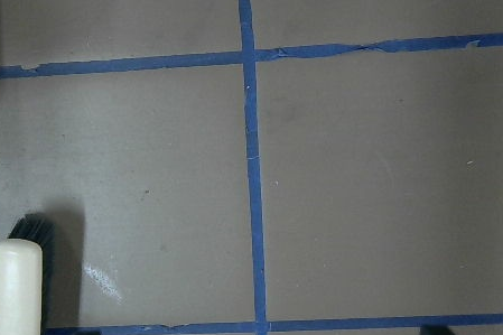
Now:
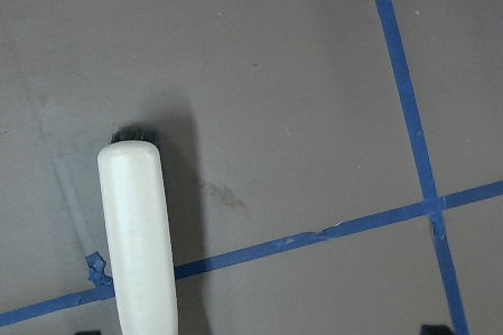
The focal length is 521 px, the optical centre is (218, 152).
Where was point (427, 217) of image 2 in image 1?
[255, 334]
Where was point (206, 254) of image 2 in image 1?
[79, 324]
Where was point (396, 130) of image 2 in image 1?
[243, 265]
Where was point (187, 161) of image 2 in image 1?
[79, 251]
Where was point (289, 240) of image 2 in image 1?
[147, 327]
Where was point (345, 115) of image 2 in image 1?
[207, 245]
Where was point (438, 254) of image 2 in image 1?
out of view
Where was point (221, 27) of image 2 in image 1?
[125, 157]
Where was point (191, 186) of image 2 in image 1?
[78, 270]
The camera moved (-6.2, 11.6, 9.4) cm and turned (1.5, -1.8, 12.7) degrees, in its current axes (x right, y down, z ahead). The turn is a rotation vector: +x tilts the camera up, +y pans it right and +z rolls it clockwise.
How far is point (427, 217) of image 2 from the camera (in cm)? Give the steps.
Match in image 1: (255, 334)
Lens distortion: small
With the camera's turn undone = (255, 334) rotated by (-1.5, 1.8, -12.7) degrees = (313, 335)
Disparity in y = 335 − 217 = 118 px
Pixels from centre = 335 − 152 = 183 px
Depth = (focal length × move down − pixels from centre × move ahead) ÷ disparity = (521 × 11.6 − 183 × 9.4) ÷ 118 = (6043.6 − 1720.2) ÷ 118 = 4323.4 ÷ 118 = 36.6 cm
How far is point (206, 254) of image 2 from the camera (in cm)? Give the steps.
Match in image 1: (79, 324)
Lens distortion: small
With the camera's turn undone = (79, 324) rotated by (-1.5, 1.8, -12.7) degrees = (138, 363)
Disparity in y = 363 − 254 = 109 px
Pixels from centre = 363 − 152 = 211 px
Depth = (focal length × move down − pixels from centre × move ahead) ÷ disparity = (521 × 11.6 − 211 × 9.4) ÷ 109 = (6043.6 − 1983.4) ÷ 109 = 4060.2 ÷ 109 = 37.2 cm
